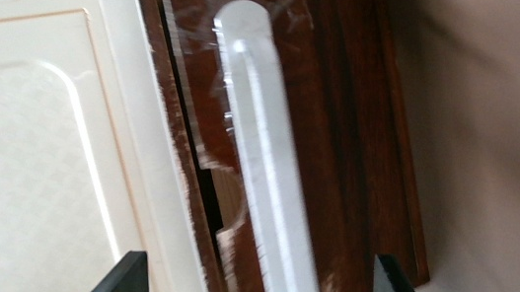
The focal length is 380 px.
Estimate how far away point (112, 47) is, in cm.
29.8
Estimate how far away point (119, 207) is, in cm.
31.1
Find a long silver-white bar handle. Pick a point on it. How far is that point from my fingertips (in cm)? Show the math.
Where the fingertips would meet: at (257, 239), depth ≈ 16.3 cm
Long silver-white bar handle: at (263, 171), depth ≈ 22.5 cm
Ahead = object depth - fingertip depth = 22.5 - 16.3 = 6.2 cm
Right of the fingertips ≈ -0.1 cm
Down from the fingertips ≈ -2.0 cm
Total distance = sqrt(ahead^2 + right^2 + down^2) = sqrt(6.2^2 + (-0.1)^2 + (-2.0)^2) = 6.5 cm
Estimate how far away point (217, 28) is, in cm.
21.6
